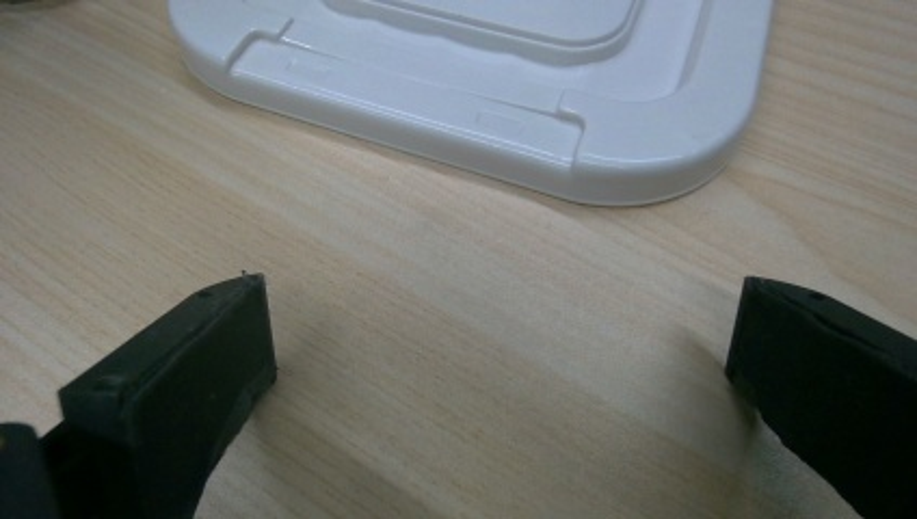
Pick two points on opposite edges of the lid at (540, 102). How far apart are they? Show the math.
True size ≈ 13.1 cm
Opposite edges: (245, 102), (753, 102)
Size in the image = 753 - 245 = 508 px
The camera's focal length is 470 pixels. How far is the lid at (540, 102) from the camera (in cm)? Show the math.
Distance from the camera = focal length × true size / size in the image = 470 × 13.1 / 508 = 12.1 cm
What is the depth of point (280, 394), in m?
0.09
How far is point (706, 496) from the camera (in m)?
0.09
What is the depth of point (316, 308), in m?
0.10
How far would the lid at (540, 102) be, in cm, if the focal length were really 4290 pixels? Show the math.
Distance from the camera = focal length × true size / size in the image = 4290 × 13.1 / 508 = 110.6 cm
